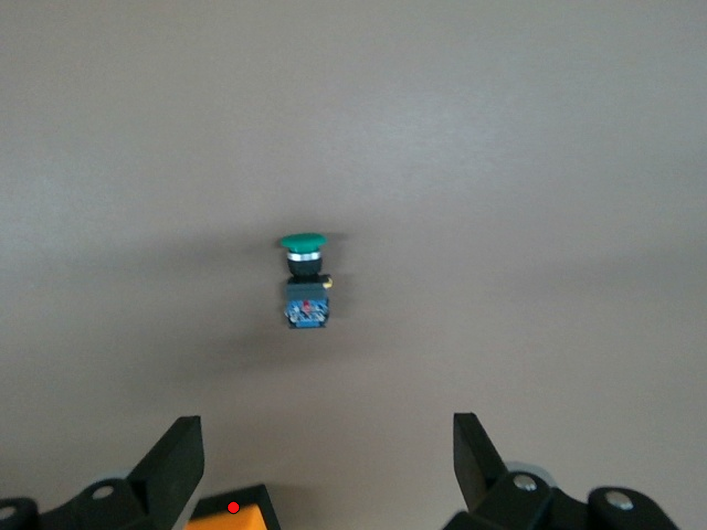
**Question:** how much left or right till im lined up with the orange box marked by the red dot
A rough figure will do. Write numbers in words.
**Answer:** ten centimetres to the left

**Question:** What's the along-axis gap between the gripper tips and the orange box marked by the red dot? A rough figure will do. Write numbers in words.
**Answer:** twenty-one centimetres

